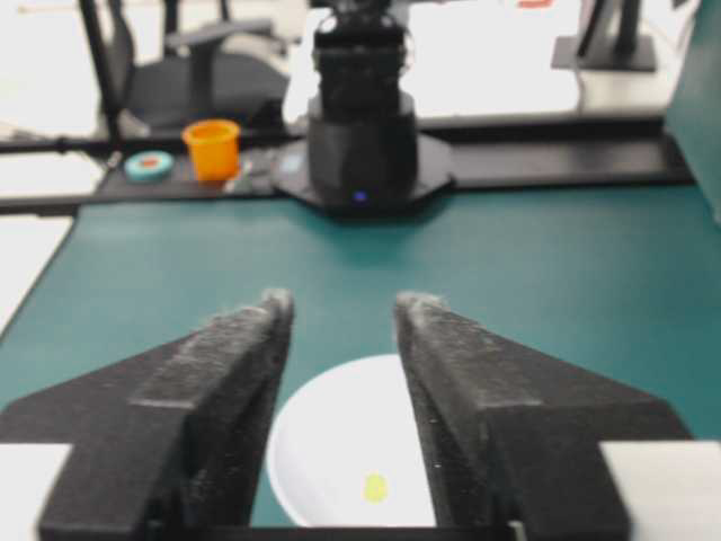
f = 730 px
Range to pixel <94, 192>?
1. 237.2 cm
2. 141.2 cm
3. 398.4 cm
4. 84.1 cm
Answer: 4.
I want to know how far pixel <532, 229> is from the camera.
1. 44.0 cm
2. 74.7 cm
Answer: 2.
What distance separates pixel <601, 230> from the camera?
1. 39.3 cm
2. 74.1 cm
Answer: 2.
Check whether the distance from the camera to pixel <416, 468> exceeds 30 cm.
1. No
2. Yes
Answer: 2.
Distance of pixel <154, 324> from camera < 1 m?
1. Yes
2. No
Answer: 1.
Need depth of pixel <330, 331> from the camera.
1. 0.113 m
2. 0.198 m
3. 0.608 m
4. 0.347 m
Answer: 3.
